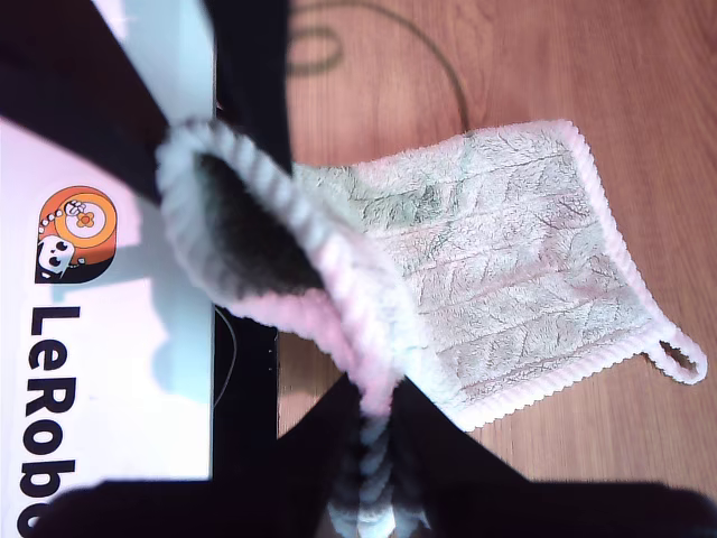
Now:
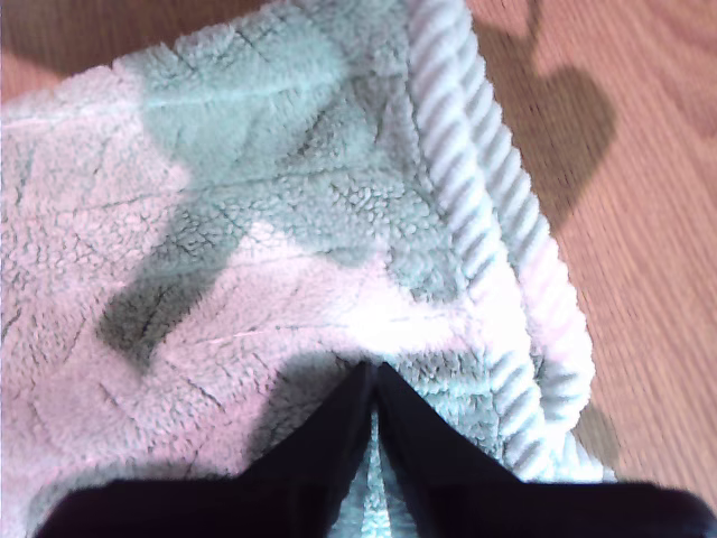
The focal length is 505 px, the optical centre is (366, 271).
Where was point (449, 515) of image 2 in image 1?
on the gripper
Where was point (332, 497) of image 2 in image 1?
on the gripper
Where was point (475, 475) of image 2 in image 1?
on the gripper
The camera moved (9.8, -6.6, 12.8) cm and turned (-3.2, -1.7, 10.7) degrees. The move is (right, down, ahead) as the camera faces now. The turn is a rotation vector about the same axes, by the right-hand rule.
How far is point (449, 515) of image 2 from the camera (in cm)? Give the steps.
Match in image 1: it moves with the camera, so can't triangulate
Depth by eye ≈ 6.2 cm
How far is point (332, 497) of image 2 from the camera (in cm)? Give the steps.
Match in image 1: it moves with the camera, so can't triangulate
Depth by eye ≈ 7.5 cm
